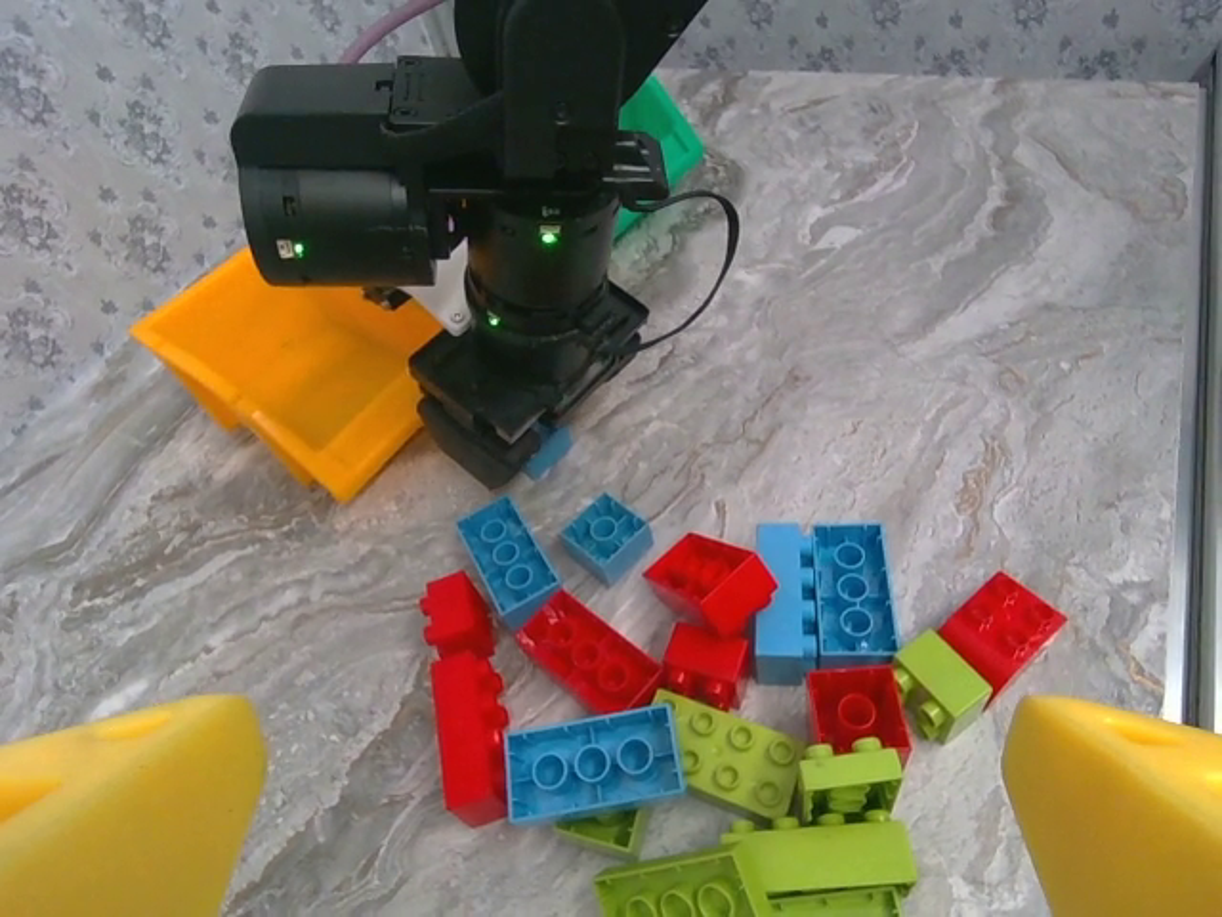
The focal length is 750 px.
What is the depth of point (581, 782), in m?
0.28
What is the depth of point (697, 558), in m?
0.34
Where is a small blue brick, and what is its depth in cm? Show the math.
Location: (596, 765)
Edge pixels: (506, 782), (678, 750)
Size in pixels = √((678 - 506)² + (782 - 750)²) = 175 px
True size ≈ 6.5 cm
Distance from the camera = focal length × true size / size in pixels = 750 × 6.5 / 175 = 27.9 cm
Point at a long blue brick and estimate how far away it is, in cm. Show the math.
Location: (520, 577)
Edge pixels: (480, 578), (540, 548)
Size in pixels = √((540 - 480)² + (578 - 548)²) = 67 px
True size ≈ 3.3 cm
Distance from the camera = focal length × true size / size in pixels = 750 × 3.3 / 67 = 36.9 cm
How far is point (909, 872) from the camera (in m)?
0.24
